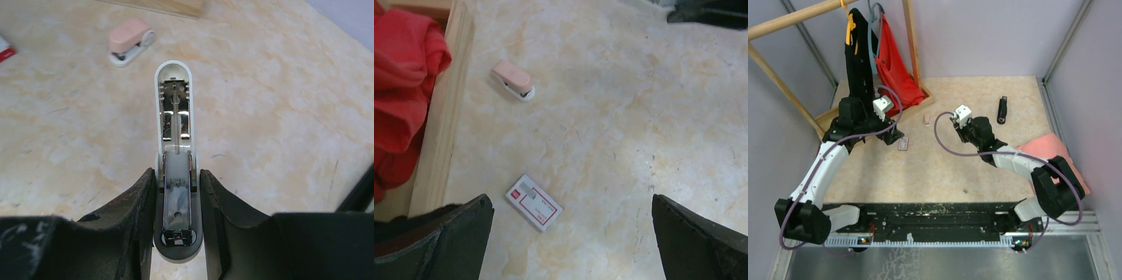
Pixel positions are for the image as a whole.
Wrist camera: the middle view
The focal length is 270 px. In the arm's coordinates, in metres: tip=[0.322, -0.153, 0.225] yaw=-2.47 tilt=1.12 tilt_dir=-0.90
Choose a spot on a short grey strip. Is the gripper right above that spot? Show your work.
Short grey strip: pixel (526, 187)
Spot straight below the gripper: (575, 222)
Offset right in the image ≈ -0.062 m
Offset up in the image ≈ 0.043 m
Image right, in the arm's axes = (cos(yaw), sin(yaw)) = (cos(-2.47), sin(-2.47)) = (-0.783, -0.622)
Image up, in the arm's axes = (-sin(yaw), cos(yaw)) = (0.622, -0.783)
Move = offset right × image right + offset up × image up = -0.062 × (-0.783, -0.622) + 0.043 × (0.622, -0.783) = (0.075, 0.005) m
Goal = tip + move = (0.322, -0.153) + (0.075, 0.005) = (0.397, -0.148) m
Length of the move = √(0.075² + 0.005²) = 0.075 m
Lined up (within 0.02 m)? 0.075 ≥ 0.02, so no
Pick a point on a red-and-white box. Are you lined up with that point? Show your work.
Red-and-white box: pixel (534, 203)
Spot straight below the gripper: (575, 222)
Offset right in the image ≈ -0.050 m
Offset up in the image ≈ 0.023 m
Image right, in the arm's axes = (cos(yaw), sin(yaw)) = (cos(-2.47), sin(-2.47)) = (-0.783, -0.622)
Image up, in the arm's axes = (-sin(yaw), cos(yaw)) = (0.622, -0.783)
Move = offset right × image right + offset up × image up = -0.050 × (-0.783, -0.622) + 0.023 × (0.622, -0.783) = (0.053, 0.013) m
Goal = tip + move = (0.322, -0.153) + (0.053, 0.013) = (0.375, -0.140) m
Length of the move = √(0.053² + 0.013²) = 0.055 m
Lined up (within 0.02 m)? 0.055 ≥ 0.02, so no
